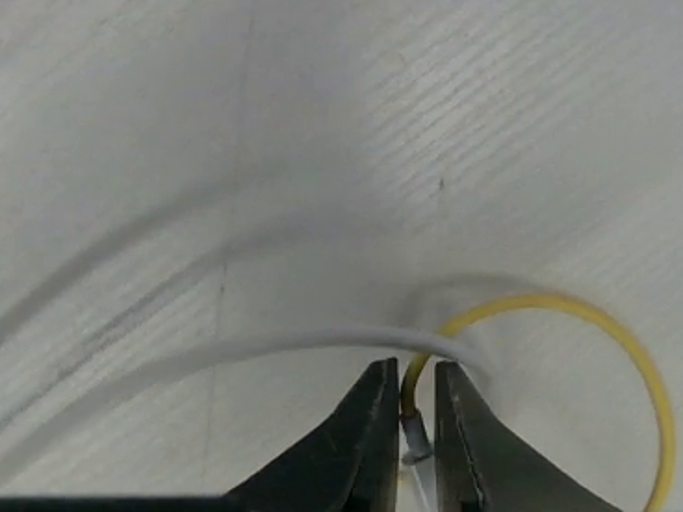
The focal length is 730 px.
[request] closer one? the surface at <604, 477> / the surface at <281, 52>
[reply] surface at <281, 52>
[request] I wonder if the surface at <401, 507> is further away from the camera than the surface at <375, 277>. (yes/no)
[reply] yes
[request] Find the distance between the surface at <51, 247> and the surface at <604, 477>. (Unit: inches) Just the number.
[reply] 5.6
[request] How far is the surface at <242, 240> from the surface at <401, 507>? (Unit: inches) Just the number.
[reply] 3.2
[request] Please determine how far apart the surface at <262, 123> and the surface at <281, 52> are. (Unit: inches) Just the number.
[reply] 0.5
